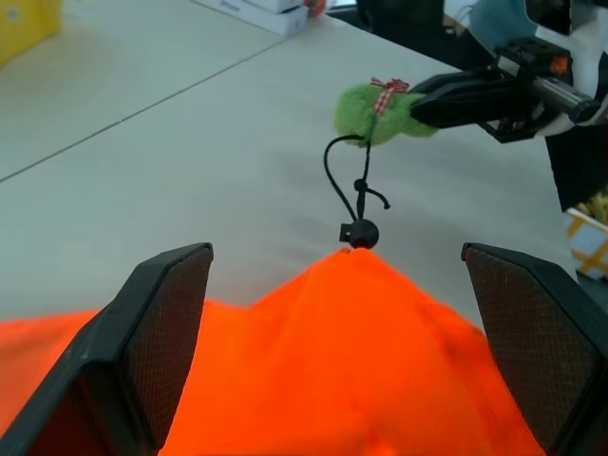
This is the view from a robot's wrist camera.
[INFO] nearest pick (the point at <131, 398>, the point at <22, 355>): the point at <131, 398>
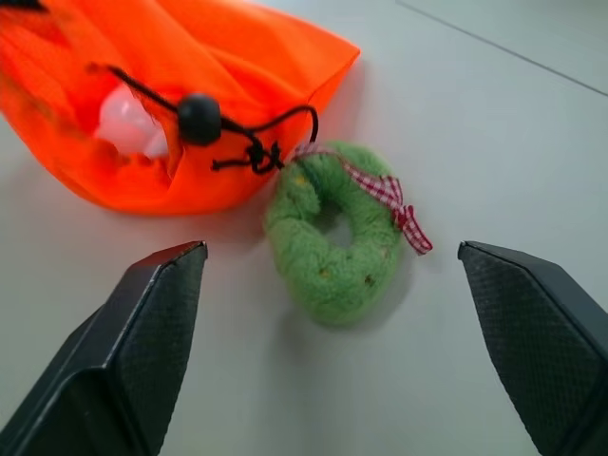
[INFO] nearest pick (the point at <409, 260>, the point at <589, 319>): the point at <589, 319>
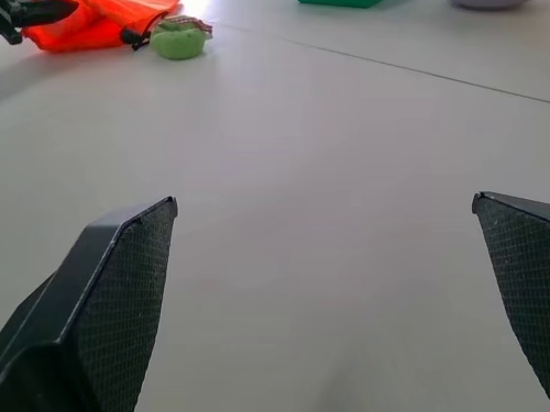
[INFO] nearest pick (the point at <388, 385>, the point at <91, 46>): the point at <388, 385>
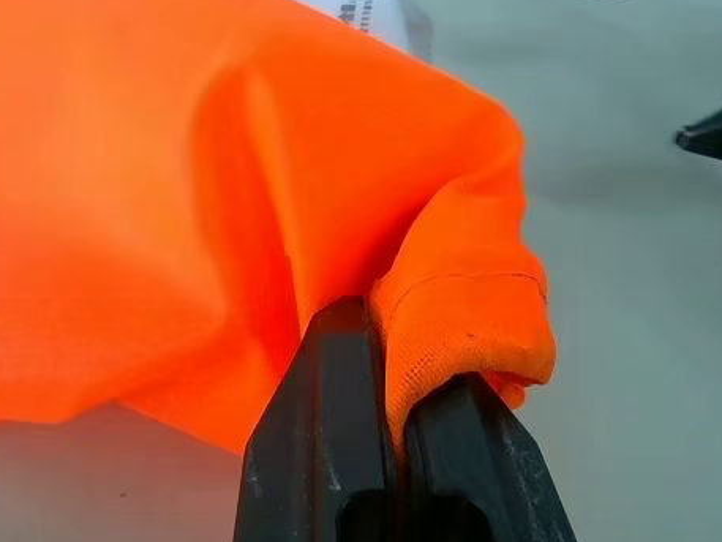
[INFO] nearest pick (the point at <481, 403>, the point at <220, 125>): the point at <481, 403>
